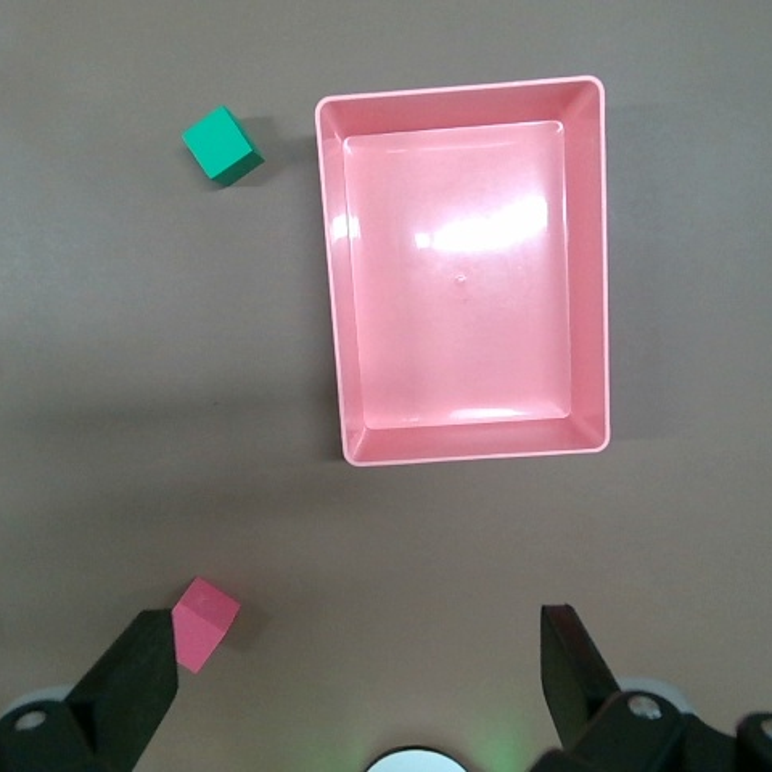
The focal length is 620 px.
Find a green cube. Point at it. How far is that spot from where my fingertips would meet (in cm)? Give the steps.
Where the fingertips would meet: at (358, 615), depth ≈ 16.4 cm
Green cube: at (219, 143), depth ≈ 57.3 cm
Ahead = object depth − fingertip depth = 57.3 − 16.4 = 40.9 cm
Right of the fingertips ≈ -15.6 cm
Down from the fingertips ≈ -28.6 cm
Straight-line distance = √(ahead² + right² + down²) = √(40.9² + (-15.6)² + (-28.6)²) = 52.3 cm
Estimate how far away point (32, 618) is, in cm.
72.5
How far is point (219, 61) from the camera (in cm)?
60.3
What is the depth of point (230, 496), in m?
0.69
